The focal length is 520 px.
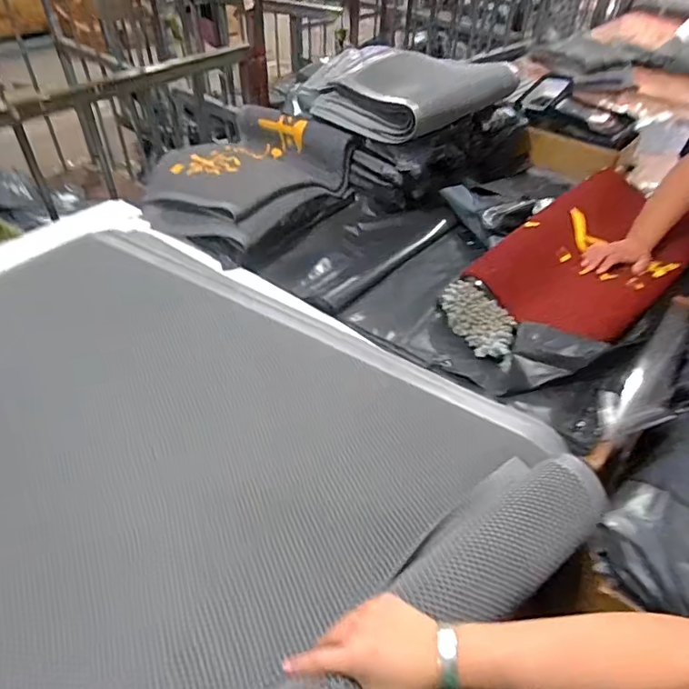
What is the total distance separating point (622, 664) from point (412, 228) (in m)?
1.015

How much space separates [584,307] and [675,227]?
36.8 centimetres

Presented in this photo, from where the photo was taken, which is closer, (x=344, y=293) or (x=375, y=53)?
(x=344, y=293)

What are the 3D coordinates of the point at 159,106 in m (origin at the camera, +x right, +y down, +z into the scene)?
(-0.856, -1.100, 2.409)

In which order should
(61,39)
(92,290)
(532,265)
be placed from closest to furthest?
1. (92,290)
2. (532,265)
3. (61,39)

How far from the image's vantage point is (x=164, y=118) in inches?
96.25

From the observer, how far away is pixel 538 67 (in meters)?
2.257

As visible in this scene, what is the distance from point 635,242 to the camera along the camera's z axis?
1.163m

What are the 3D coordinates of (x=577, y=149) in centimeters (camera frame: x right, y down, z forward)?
(64.5, -53.9, 144.0)

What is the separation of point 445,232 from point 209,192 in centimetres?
58.2

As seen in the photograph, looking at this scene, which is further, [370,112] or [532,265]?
[370,112]

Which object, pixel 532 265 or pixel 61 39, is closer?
pixel 532 265

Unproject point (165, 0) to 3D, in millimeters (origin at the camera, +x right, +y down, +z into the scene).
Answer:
(-689, -1327, 2007)

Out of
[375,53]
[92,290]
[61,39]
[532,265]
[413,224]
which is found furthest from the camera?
[61,39]

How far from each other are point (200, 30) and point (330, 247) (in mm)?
1370

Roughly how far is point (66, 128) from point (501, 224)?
2183 millimetres

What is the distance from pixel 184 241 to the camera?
4.047 ft

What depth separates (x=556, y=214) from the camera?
1.224 m

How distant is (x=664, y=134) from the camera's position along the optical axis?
189.3cm

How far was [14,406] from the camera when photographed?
92.8cm

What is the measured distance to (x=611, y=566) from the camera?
2.746 feet

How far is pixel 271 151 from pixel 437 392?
3.045ft

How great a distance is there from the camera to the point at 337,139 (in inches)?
53.27
